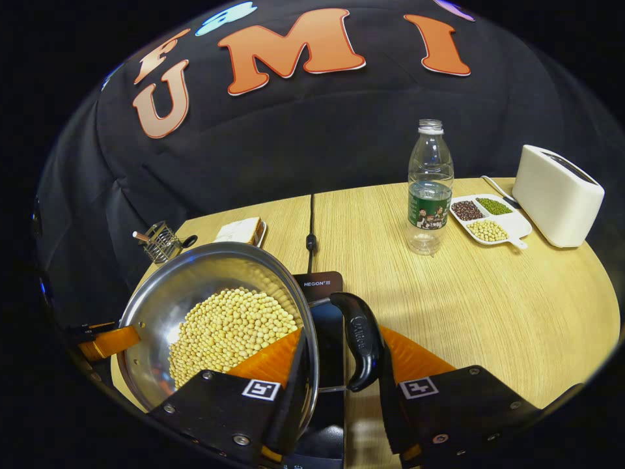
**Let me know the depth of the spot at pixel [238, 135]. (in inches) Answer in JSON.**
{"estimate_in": 19.1}

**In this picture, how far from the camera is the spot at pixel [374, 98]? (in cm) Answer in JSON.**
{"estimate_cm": 41.1}

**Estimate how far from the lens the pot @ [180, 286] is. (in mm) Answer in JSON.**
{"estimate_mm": 230}

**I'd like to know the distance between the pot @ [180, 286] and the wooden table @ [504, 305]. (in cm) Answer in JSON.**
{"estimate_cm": 44.1}

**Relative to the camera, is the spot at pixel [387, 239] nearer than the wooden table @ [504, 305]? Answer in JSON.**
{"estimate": false}

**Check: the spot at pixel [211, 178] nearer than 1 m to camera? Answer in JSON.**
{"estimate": true}

